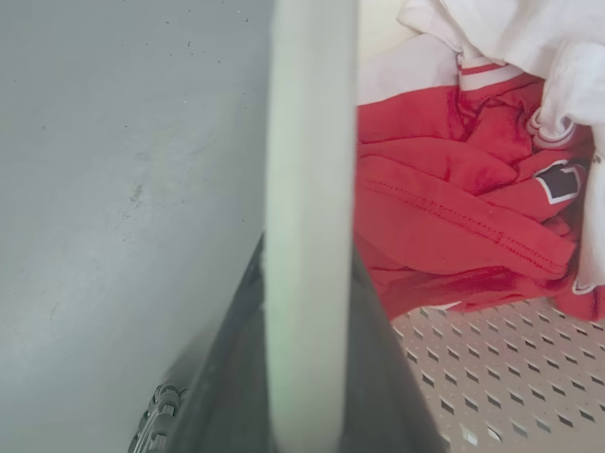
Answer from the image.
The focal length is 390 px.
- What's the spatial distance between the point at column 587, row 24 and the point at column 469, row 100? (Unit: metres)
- 0.068 m
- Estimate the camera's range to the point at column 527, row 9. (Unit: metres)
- 0.196 m
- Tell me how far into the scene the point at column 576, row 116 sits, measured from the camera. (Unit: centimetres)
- 18.0 cm
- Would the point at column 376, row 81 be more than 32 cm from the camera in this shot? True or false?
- false
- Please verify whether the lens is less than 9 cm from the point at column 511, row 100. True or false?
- false
